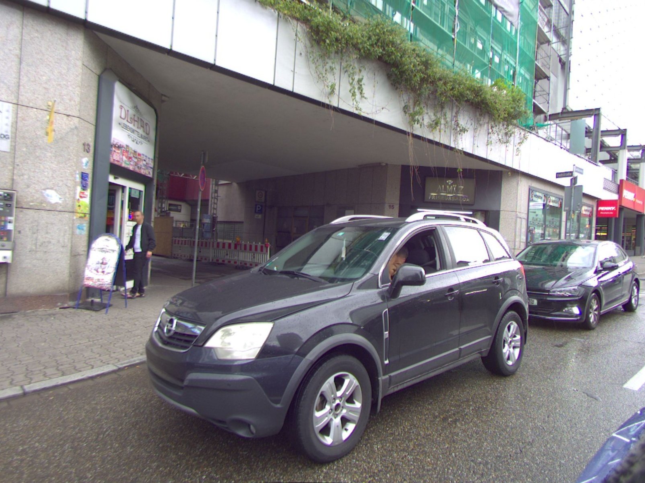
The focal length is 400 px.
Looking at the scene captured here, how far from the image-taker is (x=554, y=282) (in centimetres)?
682

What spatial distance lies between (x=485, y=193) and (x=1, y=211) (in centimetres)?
1536

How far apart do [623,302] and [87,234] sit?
9.82 m

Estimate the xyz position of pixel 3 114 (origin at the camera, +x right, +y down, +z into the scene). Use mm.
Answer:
(-4735, -1810, 5696)

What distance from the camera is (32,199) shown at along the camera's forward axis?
19.6ft

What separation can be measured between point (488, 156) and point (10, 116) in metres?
13.4

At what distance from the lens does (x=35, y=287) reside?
19.8 feet

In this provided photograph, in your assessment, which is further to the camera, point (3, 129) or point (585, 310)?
point (585, 310)

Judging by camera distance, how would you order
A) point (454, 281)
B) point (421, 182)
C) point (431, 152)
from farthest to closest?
point (421, 182), point (431, 152), point (454, 281)

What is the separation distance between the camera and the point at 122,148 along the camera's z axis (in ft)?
24.3

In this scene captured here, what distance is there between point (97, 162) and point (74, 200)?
0.86 metres

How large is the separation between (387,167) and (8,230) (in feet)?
42.8

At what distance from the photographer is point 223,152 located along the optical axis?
634 inches

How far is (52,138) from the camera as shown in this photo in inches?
224

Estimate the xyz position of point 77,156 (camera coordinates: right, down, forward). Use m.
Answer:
(-4.02, -1.34, 6.37)

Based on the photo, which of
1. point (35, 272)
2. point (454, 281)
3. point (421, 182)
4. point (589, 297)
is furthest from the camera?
point (421, 182)

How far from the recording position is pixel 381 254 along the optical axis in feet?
10.9

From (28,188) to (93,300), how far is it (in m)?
2.01

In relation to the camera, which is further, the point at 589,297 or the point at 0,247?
the point at 589,297

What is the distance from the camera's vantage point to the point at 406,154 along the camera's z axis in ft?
48.3

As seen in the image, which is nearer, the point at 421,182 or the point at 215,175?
the point at 421,182

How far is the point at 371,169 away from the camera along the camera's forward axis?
1671cm

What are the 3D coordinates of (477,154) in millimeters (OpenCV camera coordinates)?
(5269, -2871, 13882)
